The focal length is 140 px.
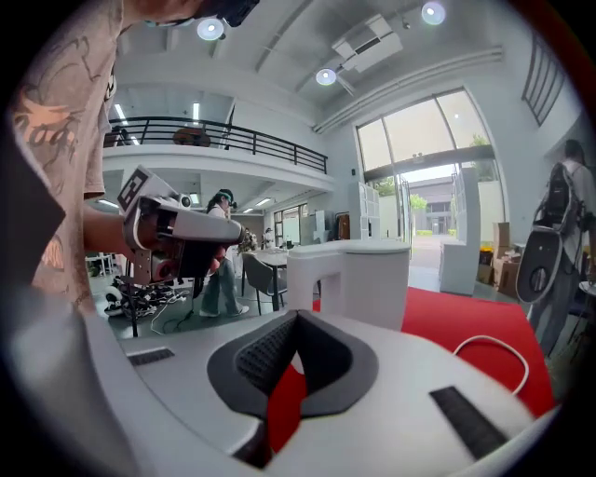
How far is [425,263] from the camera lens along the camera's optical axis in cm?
241.7

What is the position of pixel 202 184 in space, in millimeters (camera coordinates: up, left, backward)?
(1154, 2109, -2648)

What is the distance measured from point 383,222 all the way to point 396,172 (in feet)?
3.910

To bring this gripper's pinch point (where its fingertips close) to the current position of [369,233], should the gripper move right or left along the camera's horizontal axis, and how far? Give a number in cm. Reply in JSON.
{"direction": "right", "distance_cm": 130.4}

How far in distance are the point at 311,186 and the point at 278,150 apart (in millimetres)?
1141

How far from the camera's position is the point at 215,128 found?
2.187m

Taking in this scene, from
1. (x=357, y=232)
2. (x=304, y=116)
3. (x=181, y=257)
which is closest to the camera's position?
(x=181, y=257)

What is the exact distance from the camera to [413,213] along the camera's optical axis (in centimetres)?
261.4

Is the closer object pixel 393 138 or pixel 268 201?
pixel 393 138

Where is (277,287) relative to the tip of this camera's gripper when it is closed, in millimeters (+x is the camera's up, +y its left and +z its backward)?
(-361, 160, -1007)

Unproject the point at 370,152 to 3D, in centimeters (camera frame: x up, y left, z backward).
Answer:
(220.6, -186.8, -309.3)

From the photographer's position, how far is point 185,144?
197.6 centimetres

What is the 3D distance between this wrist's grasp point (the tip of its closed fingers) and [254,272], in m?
1.144

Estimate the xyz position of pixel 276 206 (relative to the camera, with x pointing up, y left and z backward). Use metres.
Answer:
(1.137, 0.814, -5.068)

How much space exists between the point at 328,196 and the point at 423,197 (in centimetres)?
235.2

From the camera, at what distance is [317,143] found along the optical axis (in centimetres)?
355.1

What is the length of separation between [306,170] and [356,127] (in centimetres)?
199.0

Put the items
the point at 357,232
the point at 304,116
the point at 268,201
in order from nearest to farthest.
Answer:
the point at 357,232 < the point at 304,116 < the point at 268,201

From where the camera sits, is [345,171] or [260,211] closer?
[345,171]

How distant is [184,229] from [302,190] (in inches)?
155.70

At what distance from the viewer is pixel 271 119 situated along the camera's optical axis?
2.813 metres

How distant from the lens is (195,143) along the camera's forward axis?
6.722 feet

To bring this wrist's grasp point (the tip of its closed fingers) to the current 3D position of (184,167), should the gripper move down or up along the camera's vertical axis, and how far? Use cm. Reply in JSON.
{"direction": "up", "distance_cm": 121.0}

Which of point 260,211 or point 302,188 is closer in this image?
point 302,188

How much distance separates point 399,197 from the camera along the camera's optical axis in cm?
272.1

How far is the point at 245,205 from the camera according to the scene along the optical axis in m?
4.411

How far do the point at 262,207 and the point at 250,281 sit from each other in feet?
13.023
